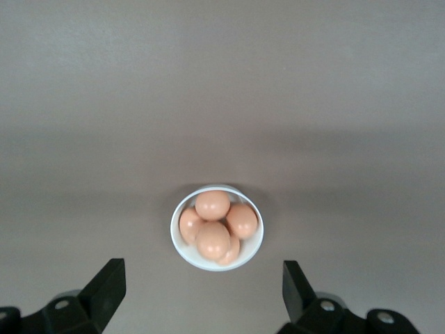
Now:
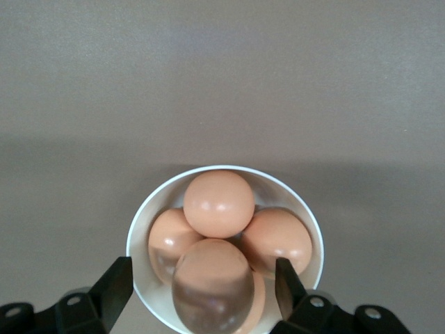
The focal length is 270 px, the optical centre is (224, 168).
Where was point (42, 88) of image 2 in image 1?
[115, 150]
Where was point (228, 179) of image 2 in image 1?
[215, 194]
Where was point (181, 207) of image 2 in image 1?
[193, 206]
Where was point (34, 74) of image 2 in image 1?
[111, 144]
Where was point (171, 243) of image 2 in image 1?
[191, 224]
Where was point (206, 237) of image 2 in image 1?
[207, 221]
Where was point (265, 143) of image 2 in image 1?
[234, 170]
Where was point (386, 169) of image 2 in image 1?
[299, 178]
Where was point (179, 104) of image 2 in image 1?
[188, 153]
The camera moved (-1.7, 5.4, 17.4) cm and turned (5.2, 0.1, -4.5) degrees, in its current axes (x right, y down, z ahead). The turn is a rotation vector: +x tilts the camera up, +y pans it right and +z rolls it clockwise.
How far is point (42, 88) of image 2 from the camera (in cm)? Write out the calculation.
In image 1: (115, 150)
Lens distortion: small
With the camera's turn undone = (115, 150) rotated by (-5.2, -0.1, 4.5) degrees = (116, 166)
Parallax in y = 166 - 88 = 78 px
Pixels from centre = 166 - 168 = -2 px
Depth = (focal length * move down - pixels from centre * move ahead) / parallax = (270 * 5.4 - (-2) * 17.4) / 78 = (1458 - (-34.8)) / 78 = 1492.8 / 78 = 19.1 cm
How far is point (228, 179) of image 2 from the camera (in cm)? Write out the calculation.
In image 1: (215, 194)
Lens distortion: small
With the camera's turn undone = (215, 194) rotated by (-5.2, -0.1, 4.5) degrees = (211, 218)
Parallax in y = 218 - 179 = 39 px
Pixels from centre = 218 - 168 = 50 px
Depth = (focal length * move down - pixels from centre * move ahead) / parallax = (270 * 5.4 - 50 * 17.4) / 39 = (1458 - 870) / 39 = 588 / 39 = 15.1 cm
